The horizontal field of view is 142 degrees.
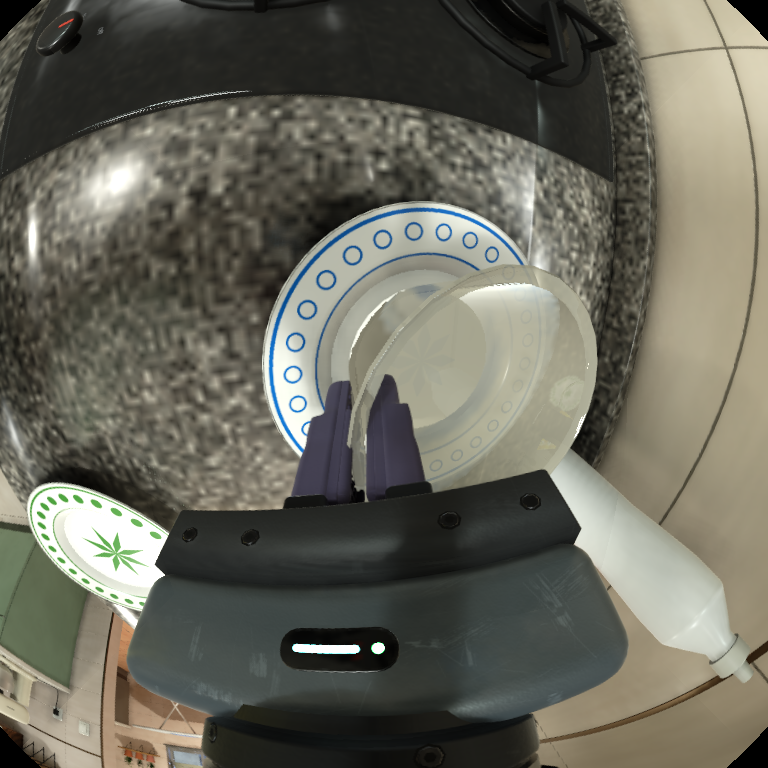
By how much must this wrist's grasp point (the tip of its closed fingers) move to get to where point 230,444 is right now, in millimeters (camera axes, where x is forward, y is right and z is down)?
(35, -94, 31)

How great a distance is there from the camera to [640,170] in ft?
0.54

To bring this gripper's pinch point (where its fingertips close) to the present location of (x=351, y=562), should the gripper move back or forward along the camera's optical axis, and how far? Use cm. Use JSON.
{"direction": "back", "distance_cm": 10.1}

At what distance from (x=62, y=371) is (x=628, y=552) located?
0.43 meters

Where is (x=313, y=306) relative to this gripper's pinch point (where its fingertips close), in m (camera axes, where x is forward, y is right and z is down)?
(0.003, -0.028, -0.050)

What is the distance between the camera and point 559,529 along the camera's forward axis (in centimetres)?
4.9

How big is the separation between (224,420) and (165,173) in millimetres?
155

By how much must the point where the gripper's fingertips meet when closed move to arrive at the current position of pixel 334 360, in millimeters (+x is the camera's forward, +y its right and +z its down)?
(30, -21, -23)

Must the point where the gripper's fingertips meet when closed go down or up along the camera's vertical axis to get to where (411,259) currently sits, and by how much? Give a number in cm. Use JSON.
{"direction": "up", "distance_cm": 8.0}

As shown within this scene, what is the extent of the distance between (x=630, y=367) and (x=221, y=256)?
348mm

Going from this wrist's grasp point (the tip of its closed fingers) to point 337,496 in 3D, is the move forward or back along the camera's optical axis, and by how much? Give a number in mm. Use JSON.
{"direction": "back", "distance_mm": 71}

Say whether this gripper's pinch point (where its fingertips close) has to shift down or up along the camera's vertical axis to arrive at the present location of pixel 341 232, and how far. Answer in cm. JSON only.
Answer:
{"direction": "up", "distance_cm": 8.6}

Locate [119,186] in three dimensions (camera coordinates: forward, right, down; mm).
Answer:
(102, -148, -110)

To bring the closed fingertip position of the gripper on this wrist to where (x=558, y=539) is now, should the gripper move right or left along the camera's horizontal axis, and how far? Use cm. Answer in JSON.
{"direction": "right", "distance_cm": 4.2}

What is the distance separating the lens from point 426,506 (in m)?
0.06

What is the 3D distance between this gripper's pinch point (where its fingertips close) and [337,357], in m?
0.04

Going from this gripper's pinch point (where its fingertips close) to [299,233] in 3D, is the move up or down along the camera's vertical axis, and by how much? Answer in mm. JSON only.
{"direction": "up", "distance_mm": 92}

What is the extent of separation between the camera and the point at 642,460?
234mm

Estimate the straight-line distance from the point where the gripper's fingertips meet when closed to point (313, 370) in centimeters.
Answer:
4.0

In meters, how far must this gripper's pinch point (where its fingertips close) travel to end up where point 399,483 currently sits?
0.07
